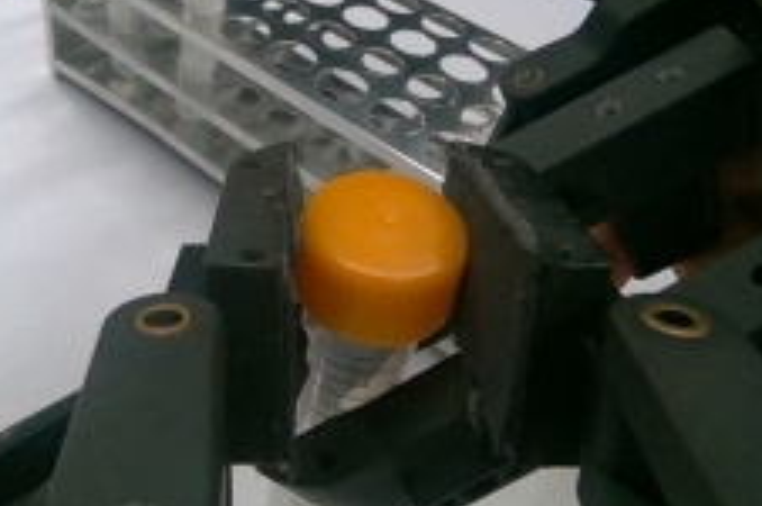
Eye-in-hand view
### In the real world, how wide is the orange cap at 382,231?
2.0 cm, roughly.

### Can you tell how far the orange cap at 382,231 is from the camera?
9.5 cm from the camera.

